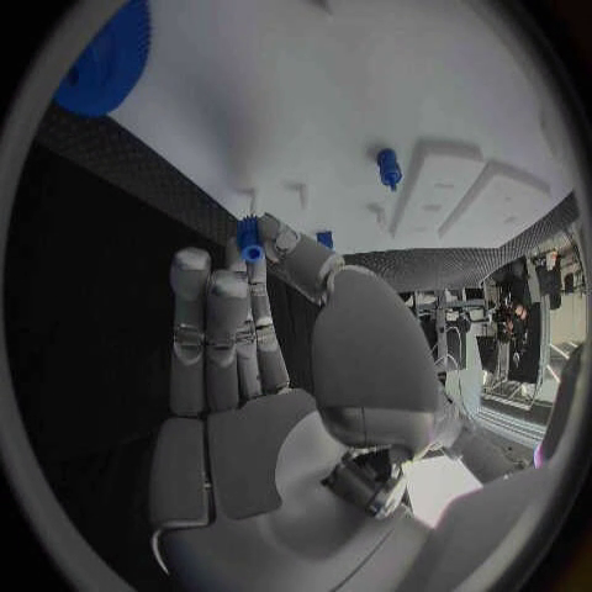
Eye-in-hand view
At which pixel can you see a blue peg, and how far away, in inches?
(390,167), 3.2 inches
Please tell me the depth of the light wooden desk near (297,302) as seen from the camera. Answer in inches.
No light wooden desk visible
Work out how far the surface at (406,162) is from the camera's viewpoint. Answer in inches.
3.3 inches
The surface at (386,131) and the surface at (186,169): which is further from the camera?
The surface at (186,169)
